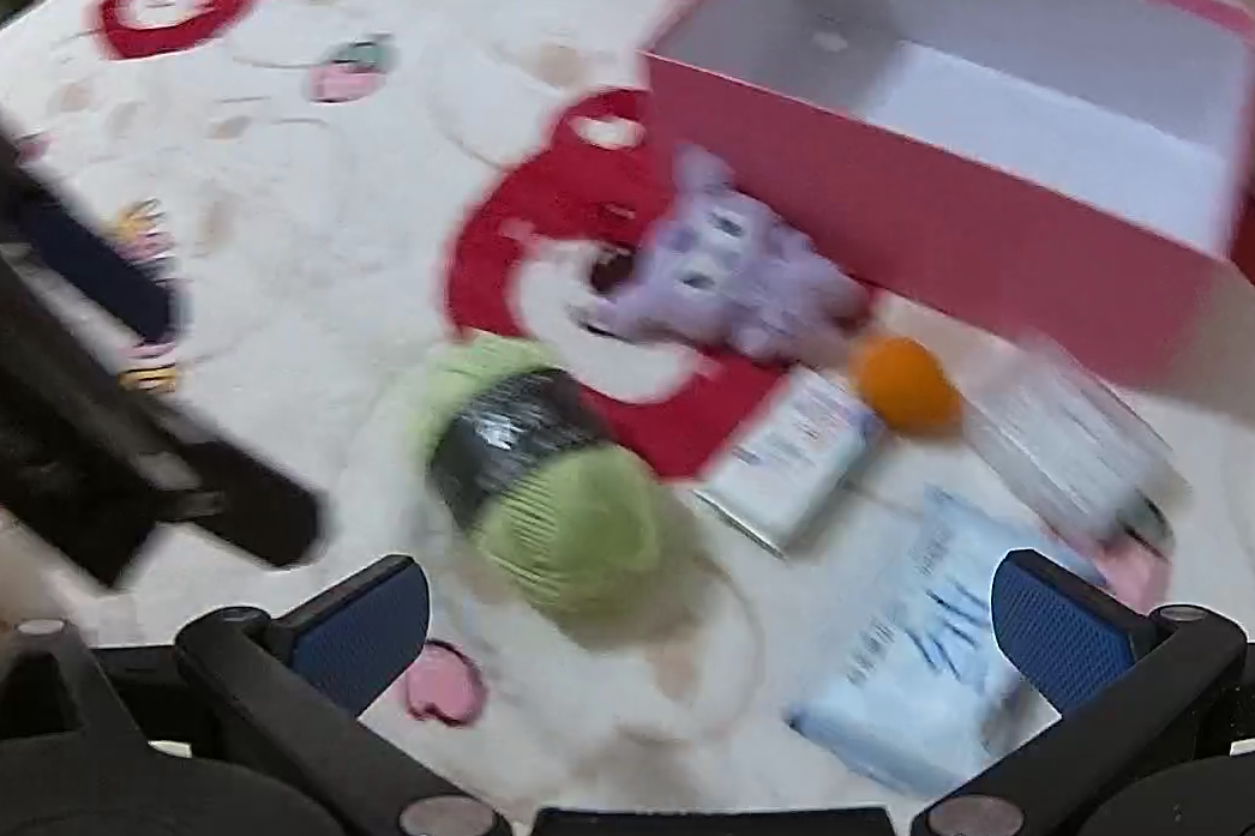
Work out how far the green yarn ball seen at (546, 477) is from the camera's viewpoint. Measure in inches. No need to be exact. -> 13in
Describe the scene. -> Several items lie on a white patterned cloth, including green yarn, a purple plush toy, a round orange object and some small packs. An open pinkish-red box with a pale interior sits at the upper right. Black gripper parts with blue pads show along the lower edge.
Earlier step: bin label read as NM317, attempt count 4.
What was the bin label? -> NM317
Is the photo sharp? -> No, most of the scene is smeared by motion blur.
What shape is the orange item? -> Roughly round
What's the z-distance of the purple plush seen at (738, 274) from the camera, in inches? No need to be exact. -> 17in
